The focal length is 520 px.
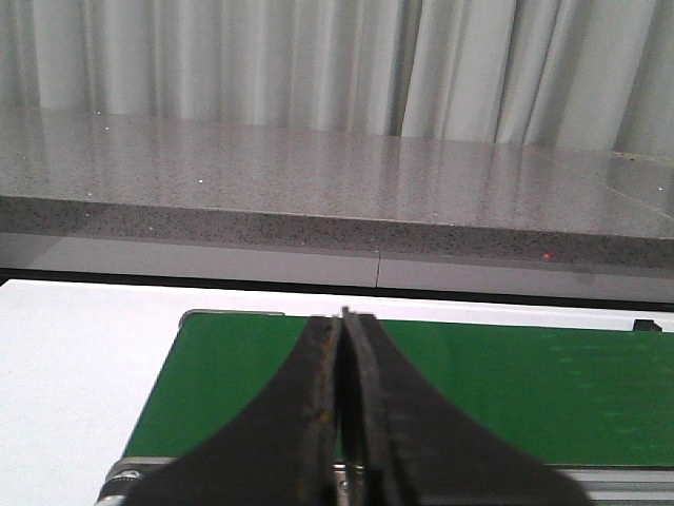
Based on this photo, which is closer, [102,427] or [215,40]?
[102,427]

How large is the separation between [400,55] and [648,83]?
54.5 centimetres

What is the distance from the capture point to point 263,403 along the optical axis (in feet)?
0.252

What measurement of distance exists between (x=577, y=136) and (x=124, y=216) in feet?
3.191

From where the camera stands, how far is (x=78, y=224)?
578mm

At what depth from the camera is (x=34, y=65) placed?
102.0 cm

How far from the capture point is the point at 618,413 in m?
0.334

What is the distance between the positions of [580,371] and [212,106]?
896 mm

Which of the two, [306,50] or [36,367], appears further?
[306,50]

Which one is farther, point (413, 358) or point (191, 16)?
point (191, 16)

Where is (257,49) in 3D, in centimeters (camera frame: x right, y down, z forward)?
(-15.6, -35.4, 101.3)

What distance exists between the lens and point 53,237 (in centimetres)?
58.4

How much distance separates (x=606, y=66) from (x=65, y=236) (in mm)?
1059

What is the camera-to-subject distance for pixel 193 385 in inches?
12.92

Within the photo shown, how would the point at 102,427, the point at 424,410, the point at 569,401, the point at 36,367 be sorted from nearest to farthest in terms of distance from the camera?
the point at 424,410
the point at 569,401
the point at 102,427
the point at 36,367

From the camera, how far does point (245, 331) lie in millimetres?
392

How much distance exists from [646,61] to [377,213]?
846 mm

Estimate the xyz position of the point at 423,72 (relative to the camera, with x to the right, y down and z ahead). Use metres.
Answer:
(0.173, -0.321, 1.050)

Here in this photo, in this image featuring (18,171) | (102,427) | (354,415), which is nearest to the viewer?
(354,415)

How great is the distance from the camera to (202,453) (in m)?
0.063

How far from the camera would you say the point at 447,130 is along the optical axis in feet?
3.606

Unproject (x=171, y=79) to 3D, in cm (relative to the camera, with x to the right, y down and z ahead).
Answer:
(-33.1, -30.1, 103.6)

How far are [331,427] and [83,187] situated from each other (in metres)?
0.614
